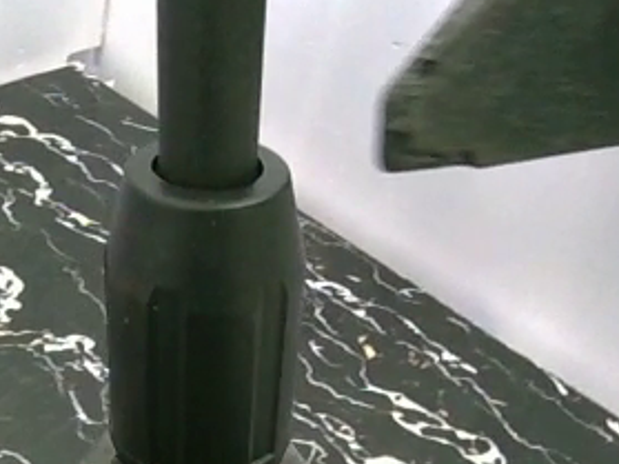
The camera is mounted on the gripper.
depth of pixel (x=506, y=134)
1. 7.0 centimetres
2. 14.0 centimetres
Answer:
2. 14.0 centimetres
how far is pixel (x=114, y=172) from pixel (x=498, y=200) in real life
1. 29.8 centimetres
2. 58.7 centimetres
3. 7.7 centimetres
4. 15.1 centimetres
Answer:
1. 29.8 centimetres
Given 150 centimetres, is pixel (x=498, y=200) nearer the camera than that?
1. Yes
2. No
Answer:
1. Yes
